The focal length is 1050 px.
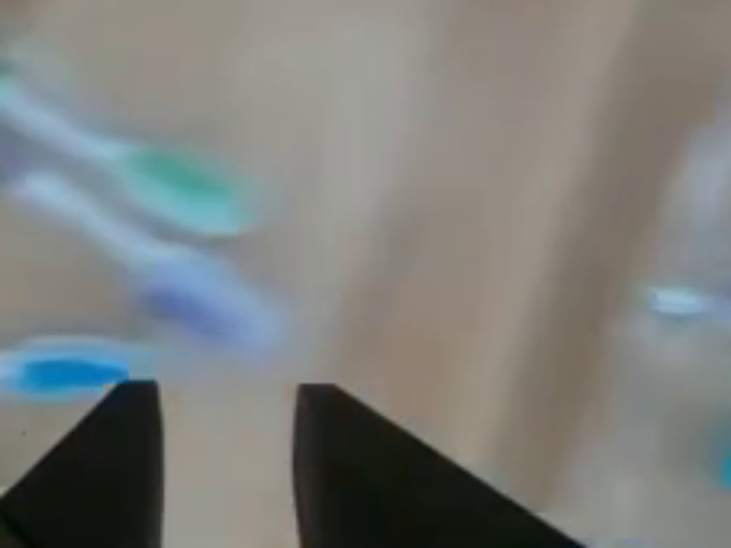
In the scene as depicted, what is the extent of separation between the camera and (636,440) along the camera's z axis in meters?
0.284

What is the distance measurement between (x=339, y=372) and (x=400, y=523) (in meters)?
0.185

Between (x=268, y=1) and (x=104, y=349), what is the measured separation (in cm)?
9.1

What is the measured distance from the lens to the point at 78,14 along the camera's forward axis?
0.231 m

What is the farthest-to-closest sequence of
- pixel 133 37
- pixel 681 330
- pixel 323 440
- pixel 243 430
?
pixel 681 330, pixel 243 430, pixel 133 37, pixel 323 440

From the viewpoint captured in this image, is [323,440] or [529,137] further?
[529,137]

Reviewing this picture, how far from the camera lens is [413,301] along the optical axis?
263mm

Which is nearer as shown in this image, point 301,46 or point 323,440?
point 323,440

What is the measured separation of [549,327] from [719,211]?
1.99 inches

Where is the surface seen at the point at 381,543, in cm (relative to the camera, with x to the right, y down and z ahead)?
(0.1, 2.0, 8.0)

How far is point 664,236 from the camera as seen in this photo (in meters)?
0.278

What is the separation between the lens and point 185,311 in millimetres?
249

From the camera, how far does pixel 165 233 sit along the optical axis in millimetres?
244

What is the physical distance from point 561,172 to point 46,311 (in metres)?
0.129

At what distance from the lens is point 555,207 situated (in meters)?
0.269

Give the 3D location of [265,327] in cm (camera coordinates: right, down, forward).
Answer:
(-2.5, 1.3, 25.5)

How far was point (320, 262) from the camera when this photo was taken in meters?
0.256

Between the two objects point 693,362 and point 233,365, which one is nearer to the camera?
point 233,365

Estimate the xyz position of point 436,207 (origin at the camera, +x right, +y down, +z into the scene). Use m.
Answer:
(0.016, -0.016, 0.261)

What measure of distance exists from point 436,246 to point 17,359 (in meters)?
0.105

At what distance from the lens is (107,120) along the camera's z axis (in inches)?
9.32

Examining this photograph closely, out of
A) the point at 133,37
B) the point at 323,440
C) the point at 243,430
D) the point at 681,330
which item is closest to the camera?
the point at 323,440

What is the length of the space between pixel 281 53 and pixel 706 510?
16.0 centimetres
